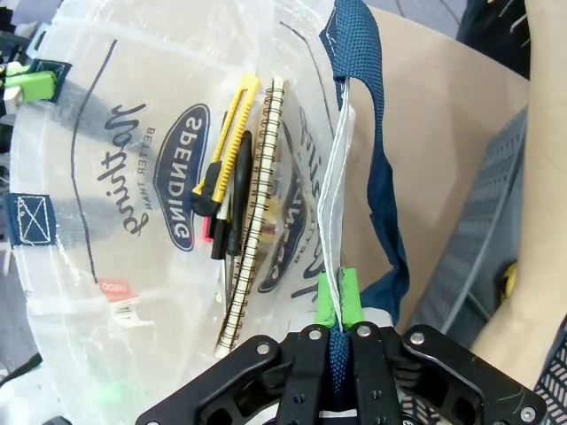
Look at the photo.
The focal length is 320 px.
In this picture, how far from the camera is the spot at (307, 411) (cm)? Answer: 7.1 cm
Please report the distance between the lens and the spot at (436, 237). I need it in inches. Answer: 13.5 in
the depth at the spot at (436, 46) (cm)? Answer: 33.9 cm
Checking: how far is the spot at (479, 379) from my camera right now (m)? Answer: 0.071 m
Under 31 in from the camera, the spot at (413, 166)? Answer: yes
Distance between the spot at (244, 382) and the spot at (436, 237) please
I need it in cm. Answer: 31.9 cm
